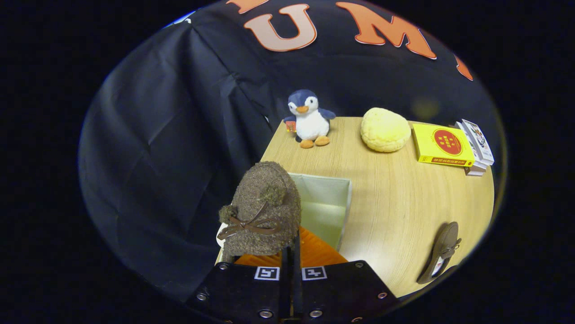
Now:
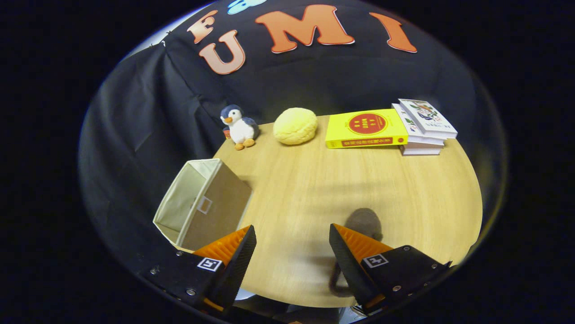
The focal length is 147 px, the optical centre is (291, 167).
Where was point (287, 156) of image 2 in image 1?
[379, 164]
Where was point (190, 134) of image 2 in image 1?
[221, 120]
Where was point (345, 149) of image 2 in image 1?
[431, 164]
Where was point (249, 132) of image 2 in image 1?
[324, 127]
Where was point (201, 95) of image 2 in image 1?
[238, 74]
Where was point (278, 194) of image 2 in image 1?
[382, 211]
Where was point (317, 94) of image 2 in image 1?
[393, 95]
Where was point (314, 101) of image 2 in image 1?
[387, 101]
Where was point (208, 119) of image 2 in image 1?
[245, 102]
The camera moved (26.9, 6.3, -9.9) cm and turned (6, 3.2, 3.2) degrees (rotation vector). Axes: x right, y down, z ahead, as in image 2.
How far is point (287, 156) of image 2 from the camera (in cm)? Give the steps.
Match in image 1: (379, 164)
Lens distortion: too large to triangulate
Depth ≈ 51.0 cm
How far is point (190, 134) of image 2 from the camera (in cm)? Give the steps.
Match in image 1: (221, 120)
Lens distortion: too large to triangulate
Depth ≈ 87.8 cm
